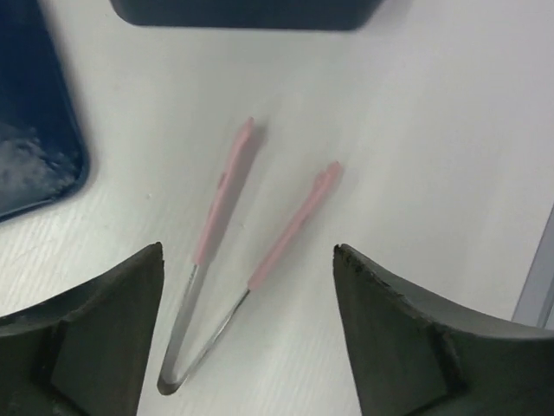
Query: Can you tell how far the point at [246, 23] is from the camera? Round it.
Result: about 25 centimetres
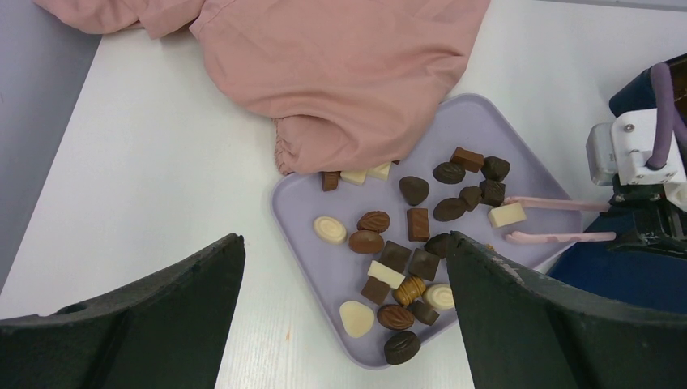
Query: Can you tell how far the point at [351, 106] is from the camera? Round it.
Result: about 37 centimetres
